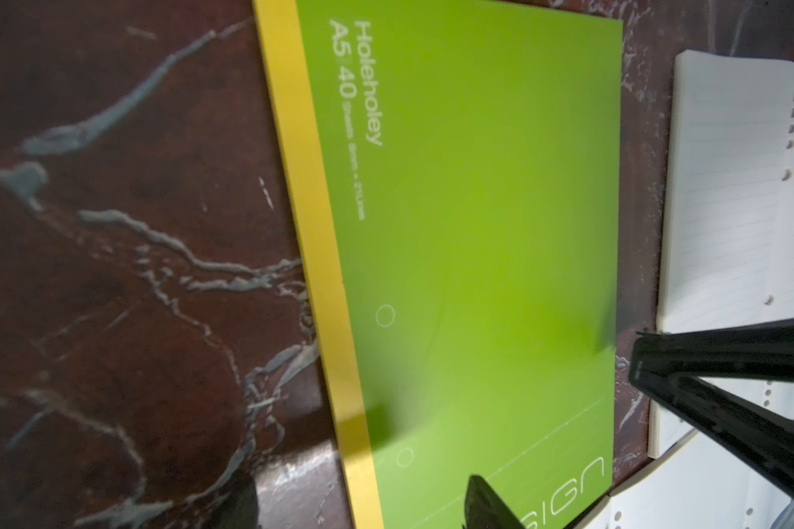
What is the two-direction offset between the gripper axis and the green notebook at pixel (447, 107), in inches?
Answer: It's 1.1 inches right and 3.6 inches up.
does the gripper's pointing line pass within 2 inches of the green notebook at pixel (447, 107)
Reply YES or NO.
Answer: NO.
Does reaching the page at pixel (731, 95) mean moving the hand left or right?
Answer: My answer: right.
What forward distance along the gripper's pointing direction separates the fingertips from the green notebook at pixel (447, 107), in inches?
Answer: The green notebook at pixel (447, 107): 2.4 inches.
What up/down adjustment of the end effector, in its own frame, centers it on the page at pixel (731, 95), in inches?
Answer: Move the gripper 3.9 inches up.
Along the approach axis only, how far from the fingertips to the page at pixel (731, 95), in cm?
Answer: Approx. 15.6 centimeters.
